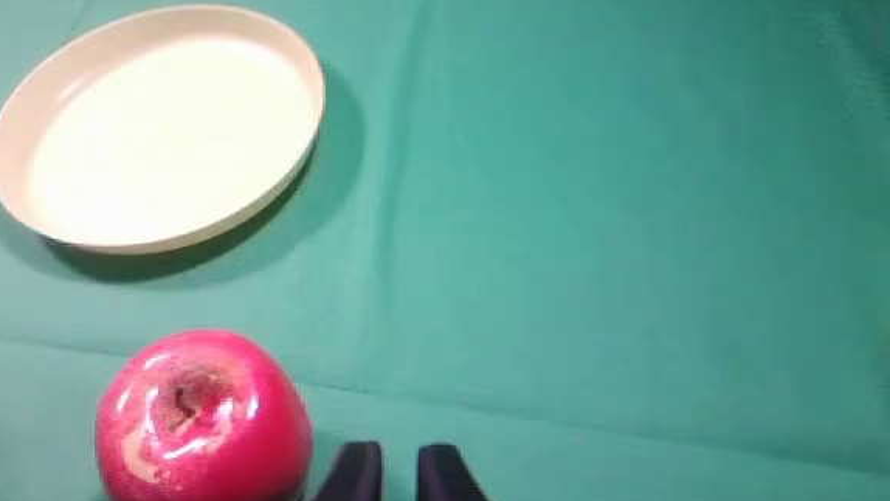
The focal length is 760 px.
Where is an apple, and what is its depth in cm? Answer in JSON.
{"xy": [203, 439], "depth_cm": 25.5}
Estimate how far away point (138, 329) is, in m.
0.37
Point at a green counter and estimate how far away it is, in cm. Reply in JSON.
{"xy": [642, 234], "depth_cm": 36.5}
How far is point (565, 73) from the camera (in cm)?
43.3
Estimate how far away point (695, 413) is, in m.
0.31
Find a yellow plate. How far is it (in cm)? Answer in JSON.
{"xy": [155, 126], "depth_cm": 44.4}
